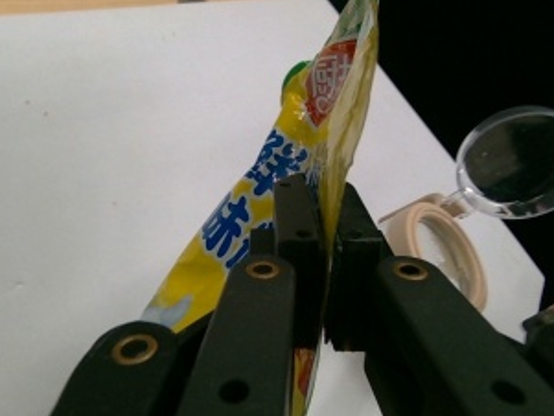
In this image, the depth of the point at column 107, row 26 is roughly 30.5 cm.
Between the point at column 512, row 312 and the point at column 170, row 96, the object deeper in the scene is the point at column 512, row 312.
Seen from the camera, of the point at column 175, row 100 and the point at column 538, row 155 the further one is the point at column 175, row 100.
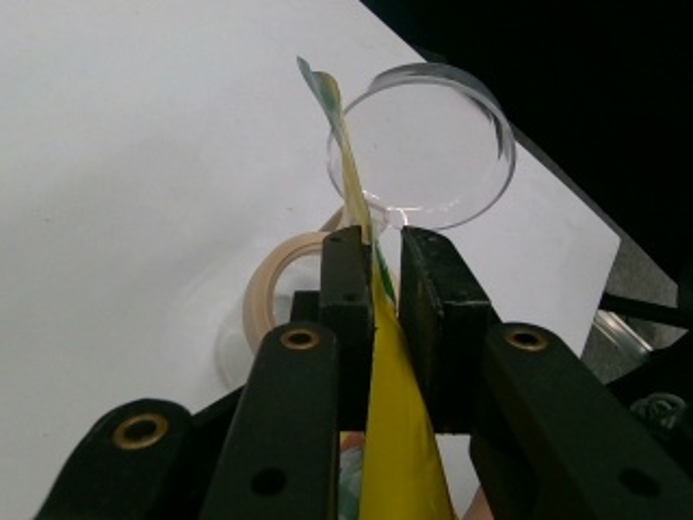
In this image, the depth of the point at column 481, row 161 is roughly 20.1 cm.
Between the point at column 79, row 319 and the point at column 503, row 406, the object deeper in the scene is the point at column 79, row 319.
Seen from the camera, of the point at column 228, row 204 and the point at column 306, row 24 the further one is the point at column 306, row 24.
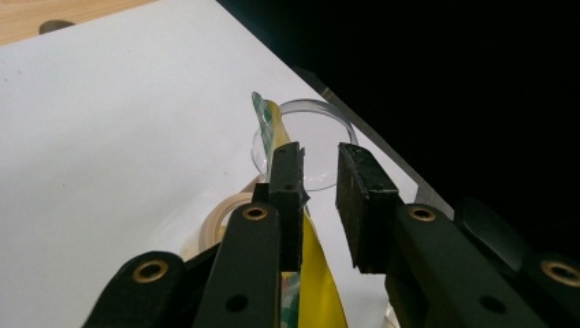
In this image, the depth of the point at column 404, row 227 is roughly 7.0 cm.
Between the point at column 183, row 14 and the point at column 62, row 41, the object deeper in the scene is the point at column 183, row 14.
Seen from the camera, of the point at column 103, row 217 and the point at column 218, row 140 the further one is the point at column 218, row 140.
